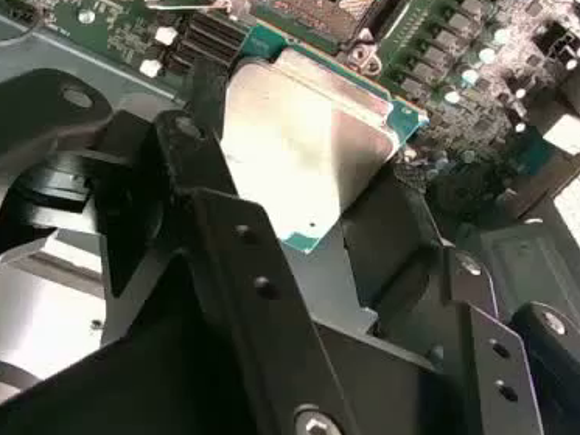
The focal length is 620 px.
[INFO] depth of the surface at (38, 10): 30.2 cm.
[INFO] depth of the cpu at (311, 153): 15.6 cm.
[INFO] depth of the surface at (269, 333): 7.4 cm.
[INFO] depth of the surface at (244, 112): 14.8 cm.
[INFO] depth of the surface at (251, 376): 6.8 cm.
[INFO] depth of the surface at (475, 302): 11.1 cm.
